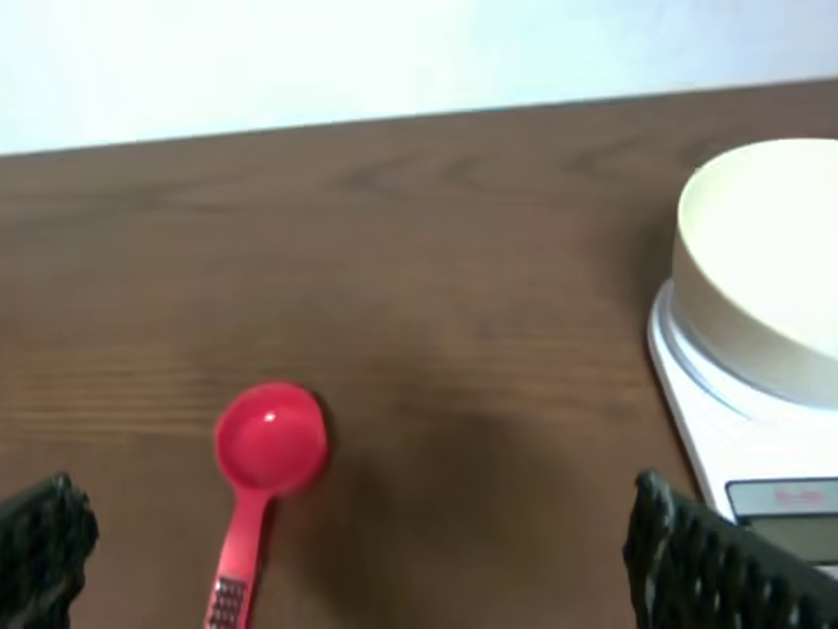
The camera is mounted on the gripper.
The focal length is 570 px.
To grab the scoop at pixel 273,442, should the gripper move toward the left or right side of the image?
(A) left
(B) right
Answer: A
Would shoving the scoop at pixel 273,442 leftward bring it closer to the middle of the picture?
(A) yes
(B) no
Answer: B
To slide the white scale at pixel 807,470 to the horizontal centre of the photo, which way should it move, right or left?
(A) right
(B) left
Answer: B
